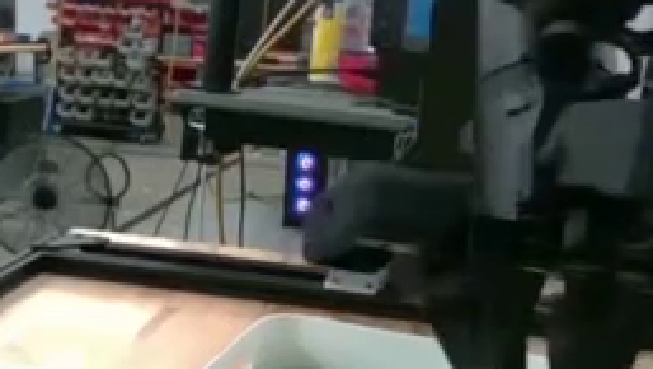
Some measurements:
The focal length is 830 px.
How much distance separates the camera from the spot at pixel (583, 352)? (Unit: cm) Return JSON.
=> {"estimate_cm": 31.5}
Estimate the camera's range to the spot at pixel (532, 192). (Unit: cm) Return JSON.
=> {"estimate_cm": 29.6}
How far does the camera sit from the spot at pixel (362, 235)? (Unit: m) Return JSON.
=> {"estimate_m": 0.284}
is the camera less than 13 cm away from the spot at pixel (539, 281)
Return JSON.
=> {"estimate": false}
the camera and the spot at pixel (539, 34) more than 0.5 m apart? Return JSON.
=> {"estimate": false}
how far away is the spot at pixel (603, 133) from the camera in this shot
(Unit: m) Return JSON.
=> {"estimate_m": 0.275}
